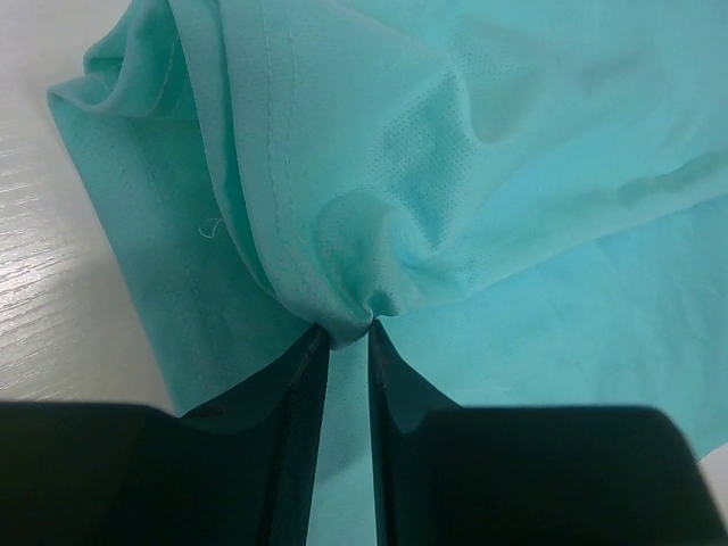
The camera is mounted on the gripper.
- Can you tell how far the point at [303, 193] is from the camera?
- 13.1 cm
- So how far away from us is the point at [336, 274] in this picture?
- 14.2 cm
- Please determine whether the point at [206, 242] is closer to the camera than the point at [292, 490]. Write 1 for yes and 0 for no.
- 0
- The point at [336, 274] from the point at [664, 34], distance?
- 21.3 cm
- Find which of the point at [663, 389] and the point at [664, 34] lies farther from the camera.
- the point at [663, 389]
- Can you measure the point at [572, 58] to the point at [206, 242]?
- 16.6 cm
- How long would a straight line from the point at [303, 193] to the point at [292, 490] be?
- 8.3 cm
- Give the depth of the point at [572, 58] relative to the camera.
- 18.6 cm
